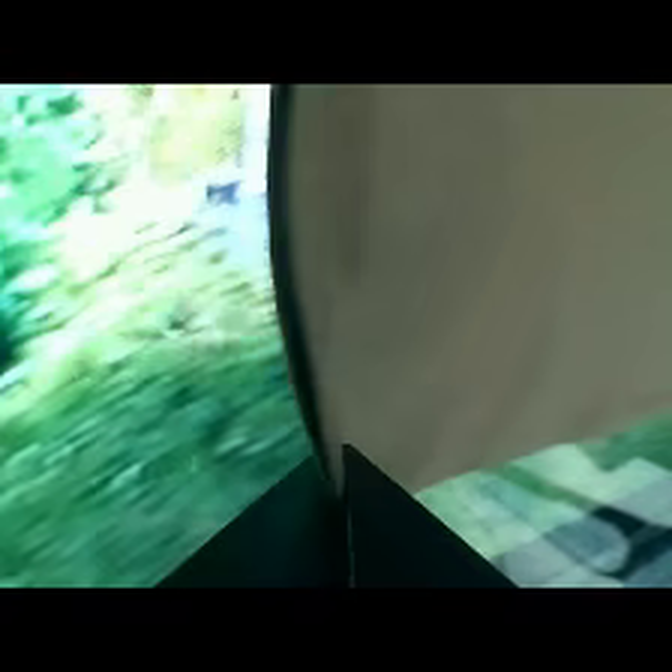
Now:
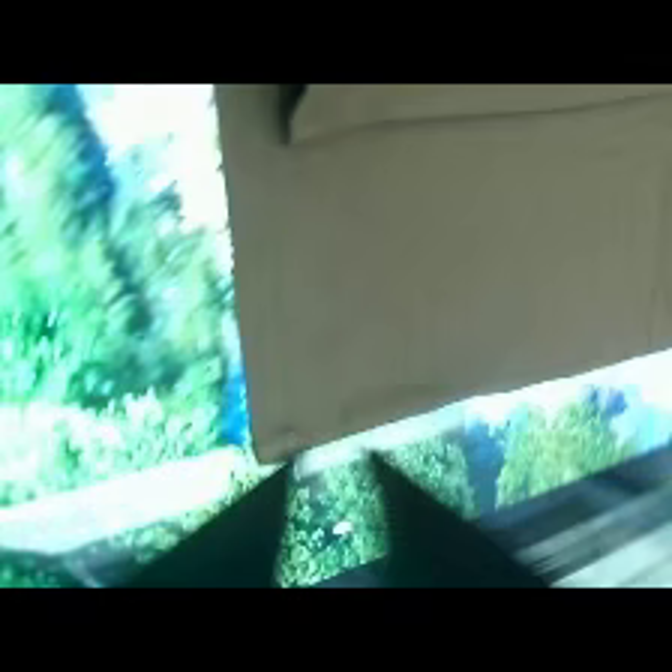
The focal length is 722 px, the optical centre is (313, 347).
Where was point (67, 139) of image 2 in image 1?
out of view
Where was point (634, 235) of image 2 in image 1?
out of view
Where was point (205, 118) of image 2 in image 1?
out of view
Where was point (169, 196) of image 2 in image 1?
out of view
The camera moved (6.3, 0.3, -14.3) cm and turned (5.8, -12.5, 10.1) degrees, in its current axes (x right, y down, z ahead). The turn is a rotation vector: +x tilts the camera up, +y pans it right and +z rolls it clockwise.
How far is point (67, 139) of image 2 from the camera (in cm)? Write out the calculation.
Same point in image 1: out of view, so can't triangulate
Estimated depth ≈ 26.4 cm
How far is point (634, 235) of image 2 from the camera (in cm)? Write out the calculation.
Same point in image 1: out of view, so can't triangulate
Estimated depth ≈ 43.3 cm
